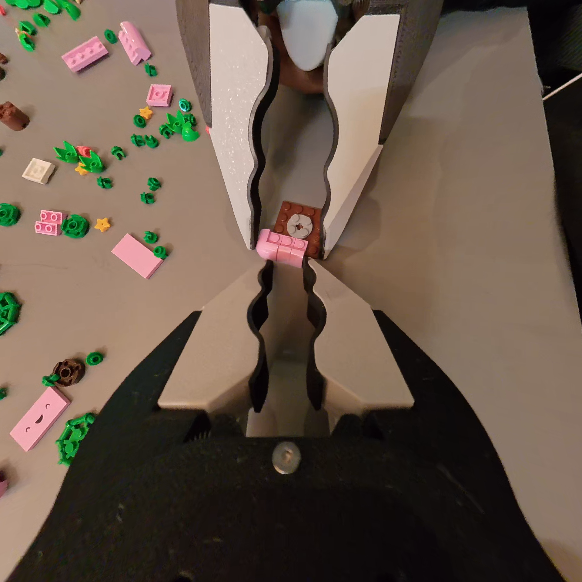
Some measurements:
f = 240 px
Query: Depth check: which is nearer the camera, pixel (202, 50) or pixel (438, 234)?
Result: pixel (202, 50)
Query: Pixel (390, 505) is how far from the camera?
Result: 4.4 centimetres
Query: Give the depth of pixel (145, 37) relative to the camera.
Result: 20.2 centimetres
